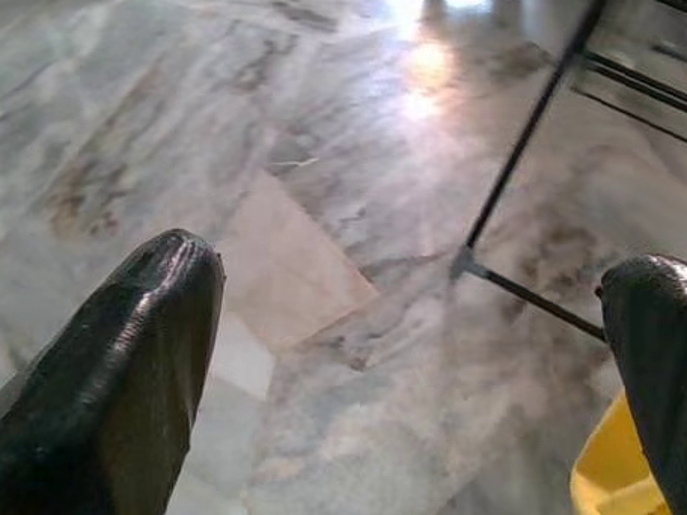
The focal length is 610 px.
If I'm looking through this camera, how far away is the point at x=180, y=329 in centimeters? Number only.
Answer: 8.2
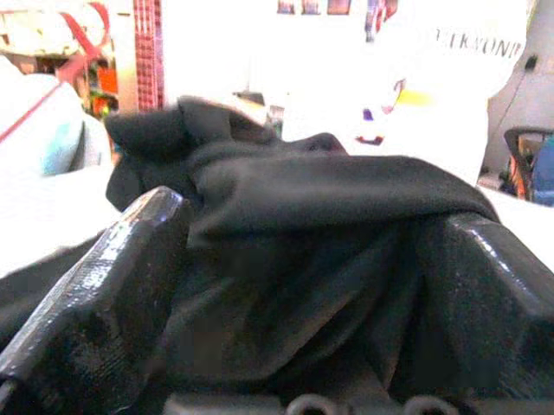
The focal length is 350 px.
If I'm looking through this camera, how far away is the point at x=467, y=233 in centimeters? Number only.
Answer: 7.7
